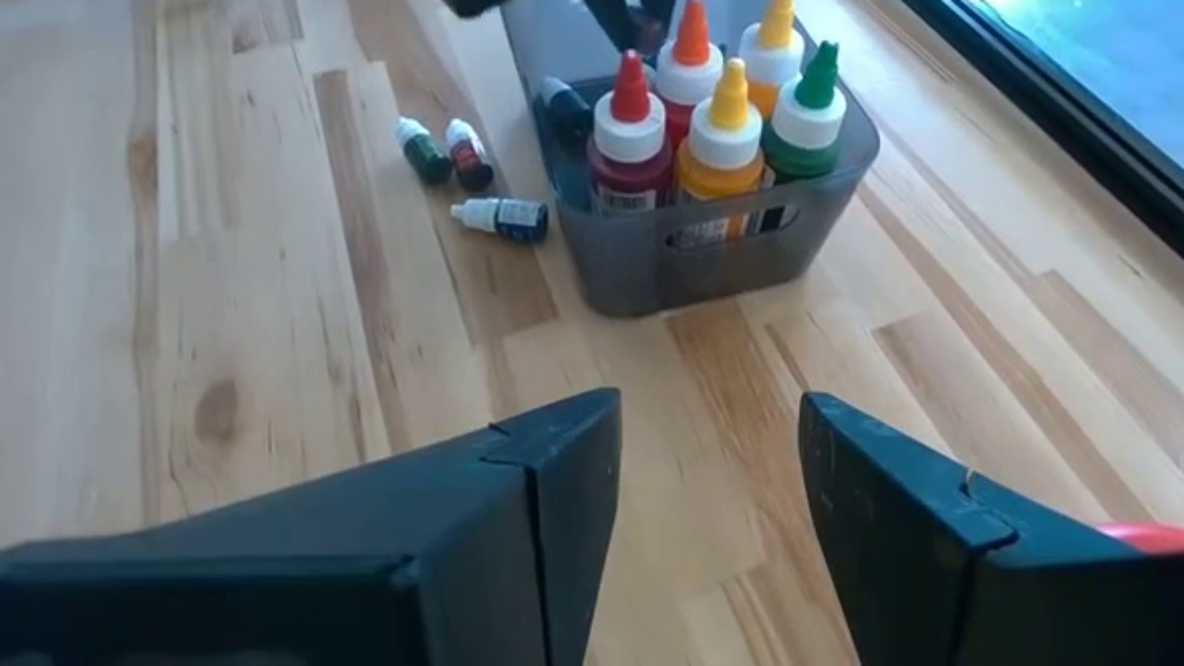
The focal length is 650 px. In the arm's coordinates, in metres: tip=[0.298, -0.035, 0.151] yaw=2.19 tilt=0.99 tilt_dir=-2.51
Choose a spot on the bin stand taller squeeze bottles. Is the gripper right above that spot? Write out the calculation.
Bin stand taller squeeze bottles: pixel (709, 103)
Spot straight below the gripper: (691, 614)
Gap right in the picture ≈ 0.008 m
Gap up in the picture ≈ 0.145 m
Picture right, in the arm's axes = (cos(yaw), sin(yaw)) = (cos(2.19), sin(2.19)) = (-0.580, 0.814)
Picture up, in the arm's axes = (-sin(yaw), cos(yaw)) = (-0.814, -0.580)
Move = gap right × picture right + gap up × picture up = 0.008 × (-0.580, 0.814) + 0.145 × (-0.814, -0.580) = (-0.123, -0.078) m
New position = tip + move = (0.298, -0.035) + (-0.123, -0.078) = (0.175, -0.113) m
Distance to move = √((-0.123)² + (-0.078)²) = 0.146 m
Lined up (within 0.02 m)? 0.146 ≥ 0.02, so no
